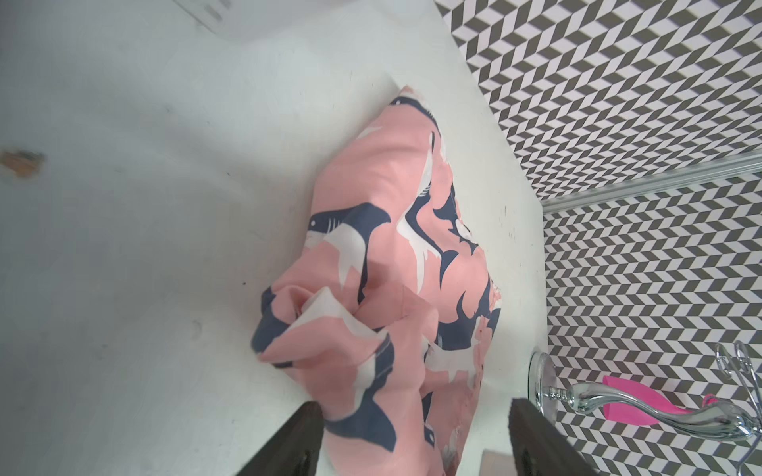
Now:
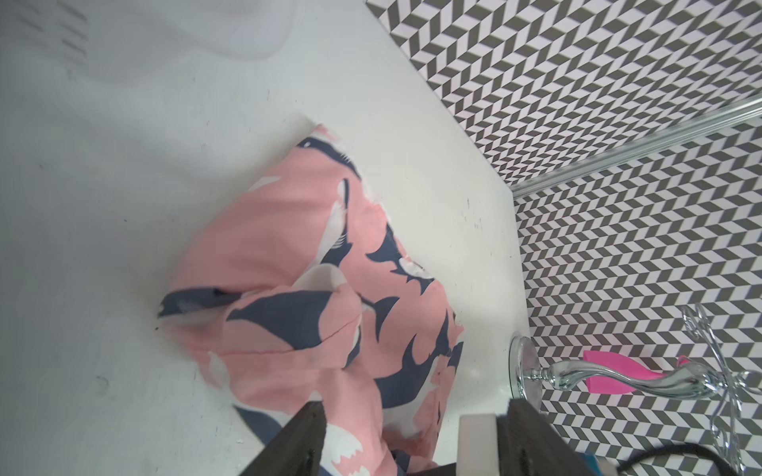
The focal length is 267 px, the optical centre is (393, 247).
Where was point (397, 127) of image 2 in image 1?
[450, 126]
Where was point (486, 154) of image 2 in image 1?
[522, 165]
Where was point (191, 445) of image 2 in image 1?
[265, 401]
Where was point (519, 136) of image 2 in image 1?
[559, 151]
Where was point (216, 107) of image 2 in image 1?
[309, 80]
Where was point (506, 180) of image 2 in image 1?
[537, 194]
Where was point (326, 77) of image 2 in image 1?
[396, 67]
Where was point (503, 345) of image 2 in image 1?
[525, 358]
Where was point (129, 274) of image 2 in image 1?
[230, 226]
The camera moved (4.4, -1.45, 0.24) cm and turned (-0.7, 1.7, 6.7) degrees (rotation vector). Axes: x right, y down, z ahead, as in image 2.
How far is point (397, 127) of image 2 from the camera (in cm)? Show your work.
Match in image 1: (450, 126)
Lens distortion: small
Without the rotation = (450, 126) rotated by (0.7, -1.7, -6.7) degrees = (427, 117)
Shift in x = 427 − 397 = 30 px
Pixels from centre = 427 − 393 = 34 px
Depth = (focal length × move right − pixels from centre × move ahead) ÷ shift = (267 × 4.4 − 34 × 0.24) ÷ 30 = (1174.8 − 8.16) ÷ 30 = 1166.64 ÷ 30 = 38.9 cm
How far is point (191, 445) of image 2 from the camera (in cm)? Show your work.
Match in image 1: (265, 401)
Lens distortion: small, but non-square pixels can throw off triangulation
Depth by eye ≈ 14.4 cm
